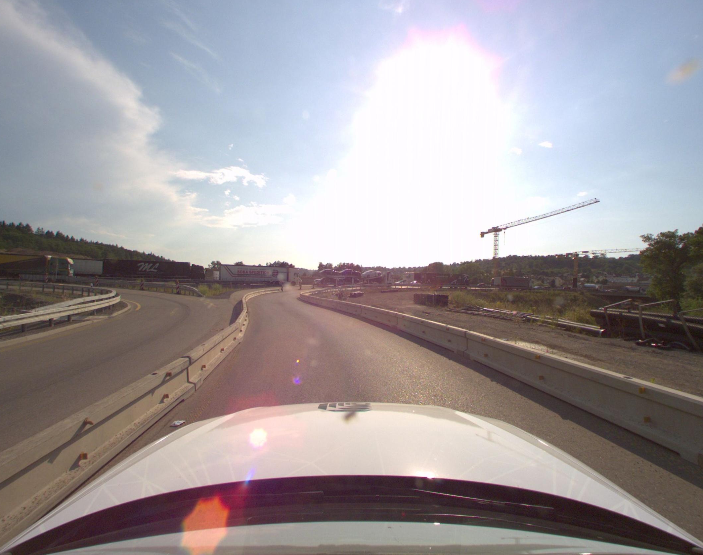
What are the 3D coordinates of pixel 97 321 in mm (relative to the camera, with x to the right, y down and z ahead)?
(-10648, 1821, 12963)

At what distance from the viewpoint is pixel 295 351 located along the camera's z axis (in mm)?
7037

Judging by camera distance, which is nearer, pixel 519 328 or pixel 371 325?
pixel 371 325

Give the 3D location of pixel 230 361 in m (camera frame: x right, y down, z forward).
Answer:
(-2.43, 1.65, 6.30)

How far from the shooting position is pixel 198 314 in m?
15.6

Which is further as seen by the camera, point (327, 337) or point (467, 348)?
point (327, 337)

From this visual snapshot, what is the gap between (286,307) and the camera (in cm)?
1970

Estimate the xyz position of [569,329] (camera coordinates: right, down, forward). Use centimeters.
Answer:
(1005, 237, 1524)

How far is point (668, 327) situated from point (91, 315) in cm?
2326

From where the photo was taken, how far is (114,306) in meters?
20.0

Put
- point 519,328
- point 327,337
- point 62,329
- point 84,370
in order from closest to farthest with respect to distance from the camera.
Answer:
point 84,370, point 327,337, point 62,329, point 519,328

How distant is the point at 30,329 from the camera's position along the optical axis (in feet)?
35.0

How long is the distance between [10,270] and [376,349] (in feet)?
219

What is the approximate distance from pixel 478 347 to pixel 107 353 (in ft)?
26.0

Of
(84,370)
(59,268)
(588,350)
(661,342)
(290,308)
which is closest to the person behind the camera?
(84,370)

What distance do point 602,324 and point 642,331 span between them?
214cm

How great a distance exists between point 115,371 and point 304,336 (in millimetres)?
4560

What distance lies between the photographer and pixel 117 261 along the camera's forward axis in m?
54.4

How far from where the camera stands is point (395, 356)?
255 inches

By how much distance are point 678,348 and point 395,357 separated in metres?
10.9

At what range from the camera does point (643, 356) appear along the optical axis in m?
8.99

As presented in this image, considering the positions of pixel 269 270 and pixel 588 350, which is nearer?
pixel 588 350

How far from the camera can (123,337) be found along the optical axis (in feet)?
30.0
